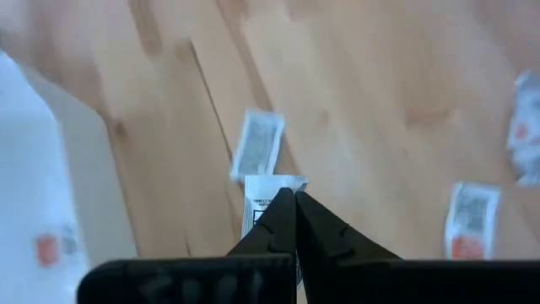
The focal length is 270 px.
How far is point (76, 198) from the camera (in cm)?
16.6
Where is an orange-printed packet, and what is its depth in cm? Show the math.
Position in the image: (469, 230)
Edge pixels: (447, 219), (495, 225)
Size in pixels = sqrt((495 - 447)**2 + (225 - 219)**2) = 48 px
Real size ~ 3.1 cm
Depth = focal length * real size / size in pixels = 270 * 3.1 / 48 = 17.4 cm
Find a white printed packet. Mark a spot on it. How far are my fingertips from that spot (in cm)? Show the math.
Where the fingertips would meet: pixel (297, 202), depth ~ 11.0 cm
White printed packet: pixel (257, 152), depth ~ 21.2 cm
Ahead = object depth - fingertip depth = 21.2 - 11.0 = 10.2 cm
Right of the fingertips ~ -2.1 cm
Down from the fingertips ~ -2.1 cm
Straight-line distance = sqrt(ahead**2 + right**2 + down**2) = sqrt(10.2**2 + (-2.1)**2 + (-2.1)**2) = 10.6 cm
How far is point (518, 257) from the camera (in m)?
0.180
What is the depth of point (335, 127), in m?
0.211
